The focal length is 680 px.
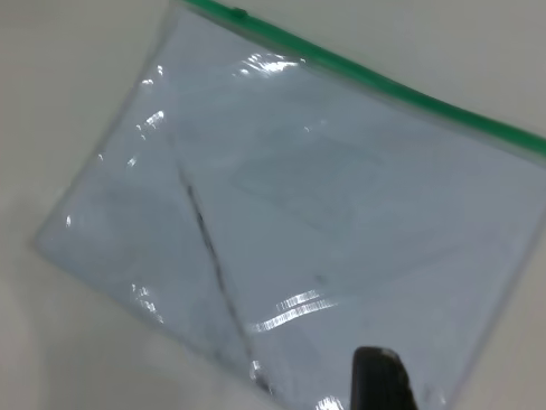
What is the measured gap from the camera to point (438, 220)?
0.431 metres

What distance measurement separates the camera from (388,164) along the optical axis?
0.450 metres

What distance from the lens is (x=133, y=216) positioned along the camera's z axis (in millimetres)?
475

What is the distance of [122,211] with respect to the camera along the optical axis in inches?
18.83

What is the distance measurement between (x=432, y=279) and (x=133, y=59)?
274 millimetres

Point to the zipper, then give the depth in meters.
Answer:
[372, 75], 0.469 meters

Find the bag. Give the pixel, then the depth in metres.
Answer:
(316, 204), 0.451 metres

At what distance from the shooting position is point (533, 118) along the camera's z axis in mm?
441

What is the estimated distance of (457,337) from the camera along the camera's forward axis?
40.5 centimetres

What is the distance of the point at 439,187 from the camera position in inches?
17.24

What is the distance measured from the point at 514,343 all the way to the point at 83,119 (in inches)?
13.17

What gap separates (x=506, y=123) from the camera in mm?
442

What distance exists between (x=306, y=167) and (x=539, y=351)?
0.591ft

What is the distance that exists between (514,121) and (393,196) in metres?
0.089

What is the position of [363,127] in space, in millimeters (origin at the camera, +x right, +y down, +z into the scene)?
(60, -52, 462)

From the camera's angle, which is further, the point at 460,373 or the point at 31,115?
the point at 31,115

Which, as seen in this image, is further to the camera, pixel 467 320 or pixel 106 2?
pixel 106 2

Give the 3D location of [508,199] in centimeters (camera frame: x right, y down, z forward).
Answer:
(14.4, -0.3, 42.6)
